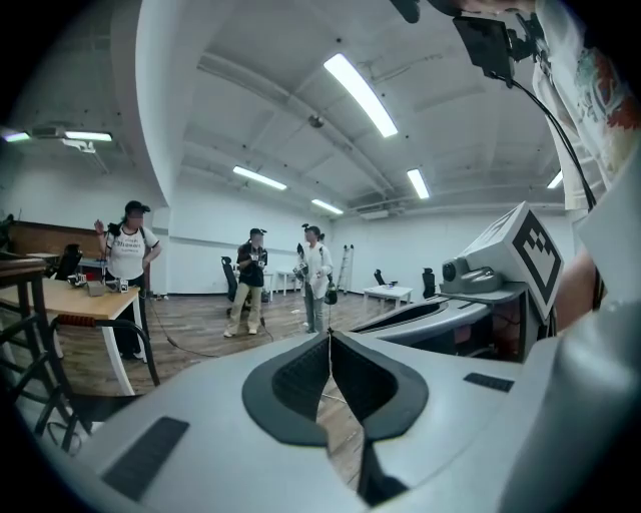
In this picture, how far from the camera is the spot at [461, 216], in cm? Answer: 335.1
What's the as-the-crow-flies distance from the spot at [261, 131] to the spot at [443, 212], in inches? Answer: 193.5
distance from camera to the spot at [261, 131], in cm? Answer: 218.9
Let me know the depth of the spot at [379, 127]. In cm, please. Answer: 148.4
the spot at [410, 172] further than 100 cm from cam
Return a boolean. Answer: true
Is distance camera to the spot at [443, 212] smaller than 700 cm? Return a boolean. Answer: true
